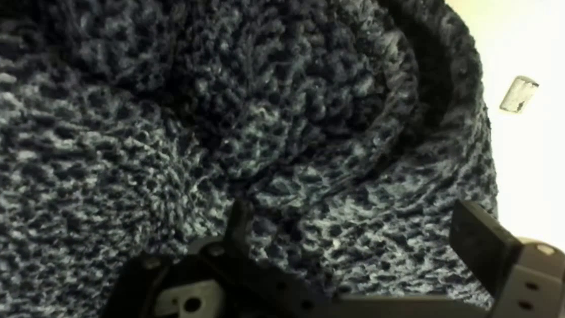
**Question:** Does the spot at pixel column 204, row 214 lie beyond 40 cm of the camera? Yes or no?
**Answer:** No

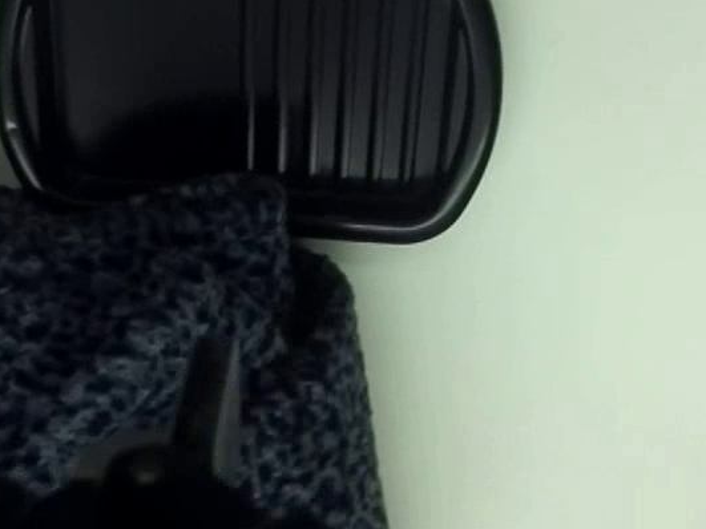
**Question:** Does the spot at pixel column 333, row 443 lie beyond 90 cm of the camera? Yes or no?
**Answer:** No

